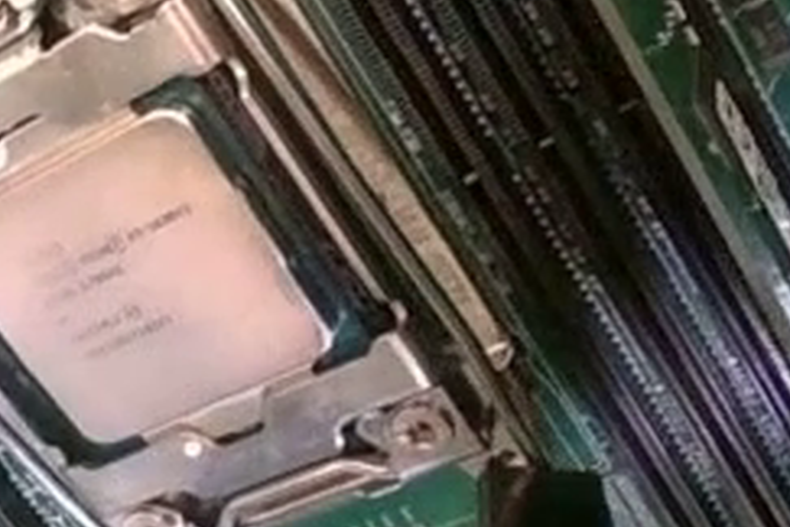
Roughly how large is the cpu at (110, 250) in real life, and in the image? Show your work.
Physical size ≈ 4.0 cm
Opposite edges: (48, 156), (212, 403)
Size in pixels = √((212 - 48)² + (403 - 156)²) = 296 px
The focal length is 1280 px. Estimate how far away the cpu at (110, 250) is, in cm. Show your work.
Depth = focal length · physical size / size in pixels = 1280 · 4.0 / 296 = 17.3 cm
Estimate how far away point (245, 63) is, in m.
0.153
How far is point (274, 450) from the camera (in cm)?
17.3
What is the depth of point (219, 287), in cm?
16.3
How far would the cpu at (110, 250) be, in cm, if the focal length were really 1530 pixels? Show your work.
Depth = focal length · physical size / size in pixels = 1530 · 4.0 / 296 = 20.7 cm
